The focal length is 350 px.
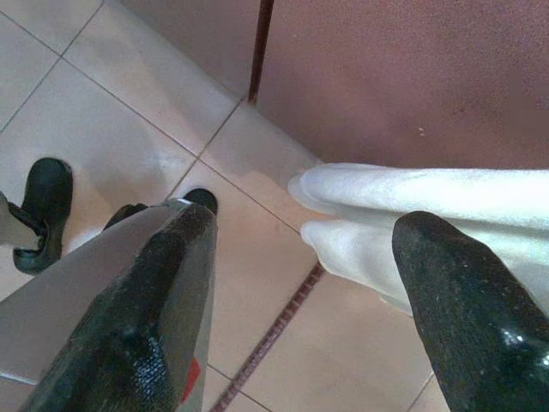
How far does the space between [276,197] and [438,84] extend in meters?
0.435

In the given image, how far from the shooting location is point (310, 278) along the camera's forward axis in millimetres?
642

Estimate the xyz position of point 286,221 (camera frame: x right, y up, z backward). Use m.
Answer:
(0.019, -0.034, -0.648)

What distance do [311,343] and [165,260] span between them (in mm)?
639

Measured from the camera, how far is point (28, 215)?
55.0cm

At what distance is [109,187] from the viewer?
0.617 m

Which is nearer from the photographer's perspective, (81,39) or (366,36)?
(366,36)

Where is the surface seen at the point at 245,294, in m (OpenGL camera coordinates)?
(-0.057, -0.172, -0.641)

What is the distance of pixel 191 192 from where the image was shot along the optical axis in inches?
24.49

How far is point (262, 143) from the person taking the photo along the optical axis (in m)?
0.641

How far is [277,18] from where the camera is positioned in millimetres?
288

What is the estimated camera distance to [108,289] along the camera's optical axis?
0.210 ft

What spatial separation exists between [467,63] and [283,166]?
454 millimetres

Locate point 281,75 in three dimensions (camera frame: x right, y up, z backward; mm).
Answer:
(6, 142, -384)

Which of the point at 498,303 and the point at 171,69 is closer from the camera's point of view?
the point at 498,303

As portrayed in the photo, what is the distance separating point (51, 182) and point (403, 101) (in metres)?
0.589

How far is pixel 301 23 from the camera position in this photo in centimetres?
27.3

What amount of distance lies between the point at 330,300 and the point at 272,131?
33.4 centimetres

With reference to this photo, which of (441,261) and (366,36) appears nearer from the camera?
(441,261)

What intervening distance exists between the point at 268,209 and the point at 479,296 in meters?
0.584

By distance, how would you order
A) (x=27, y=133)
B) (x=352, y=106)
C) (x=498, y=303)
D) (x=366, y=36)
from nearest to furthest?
(x=498, y=303) → (x=366, y=36) → (x=352, y=106) → (x=27, y=133)

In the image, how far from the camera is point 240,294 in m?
0.641

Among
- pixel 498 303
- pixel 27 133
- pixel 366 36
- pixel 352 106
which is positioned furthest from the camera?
pixel 27 133
